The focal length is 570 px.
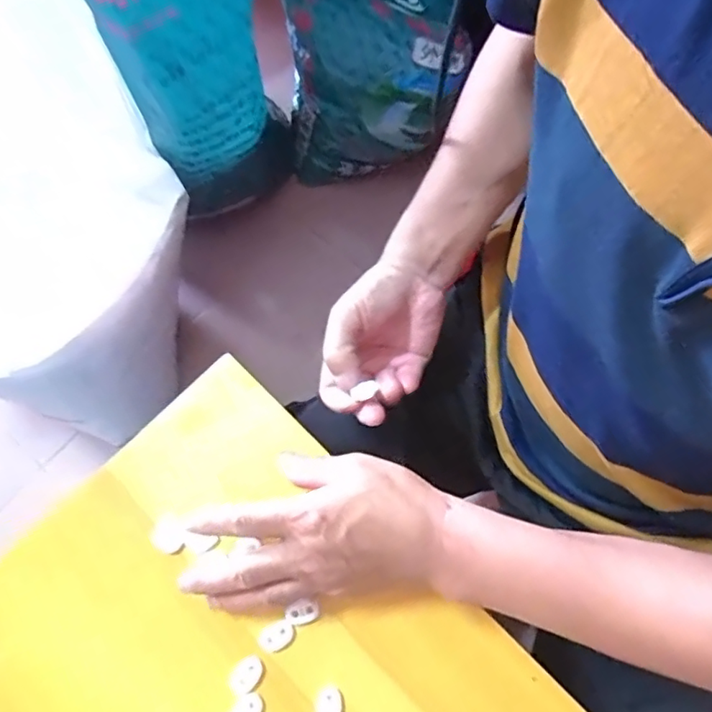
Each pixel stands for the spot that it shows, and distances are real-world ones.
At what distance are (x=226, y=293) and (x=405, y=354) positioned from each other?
2.132ft

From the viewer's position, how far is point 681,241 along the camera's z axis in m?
0.227

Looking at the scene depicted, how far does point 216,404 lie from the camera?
17.69 inches

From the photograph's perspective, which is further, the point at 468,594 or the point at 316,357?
the point at 316,357

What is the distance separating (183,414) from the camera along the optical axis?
0.443 meters

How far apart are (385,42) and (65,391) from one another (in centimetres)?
64.6

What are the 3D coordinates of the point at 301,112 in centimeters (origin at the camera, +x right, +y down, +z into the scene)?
(-8.7, -40.3, 96.7)

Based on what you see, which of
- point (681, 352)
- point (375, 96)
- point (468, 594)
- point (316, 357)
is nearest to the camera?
point (681, 352)

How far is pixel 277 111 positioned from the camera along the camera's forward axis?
100.1 centimetres

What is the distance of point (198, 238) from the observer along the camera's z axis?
0.958 m

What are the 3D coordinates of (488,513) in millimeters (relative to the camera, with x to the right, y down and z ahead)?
(83, 99, 345)

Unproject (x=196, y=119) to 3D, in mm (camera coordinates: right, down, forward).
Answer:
(-195, -292, 733)

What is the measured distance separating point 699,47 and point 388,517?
27.2 centimetres

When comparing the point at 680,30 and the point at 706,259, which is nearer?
the point at 680,30

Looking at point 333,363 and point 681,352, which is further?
point 333,363

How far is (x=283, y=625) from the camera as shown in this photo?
391mm

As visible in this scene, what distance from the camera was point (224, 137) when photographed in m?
0.779

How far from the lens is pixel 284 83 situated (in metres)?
1.172

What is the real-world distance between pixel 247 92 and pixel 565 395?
1.993 ft

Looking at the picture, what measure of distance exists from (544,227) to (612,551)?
0.626ft

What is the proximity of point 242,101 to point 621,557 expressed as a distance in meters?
0.698

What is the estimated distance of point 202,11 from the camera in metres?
0.644

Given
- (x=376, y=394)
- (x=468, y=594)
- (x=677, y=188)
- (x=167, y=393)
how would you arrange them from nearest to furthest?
(x=677, y=188) → (x=468, y=594) → (x=376, y=394) → (x=167, y=393)
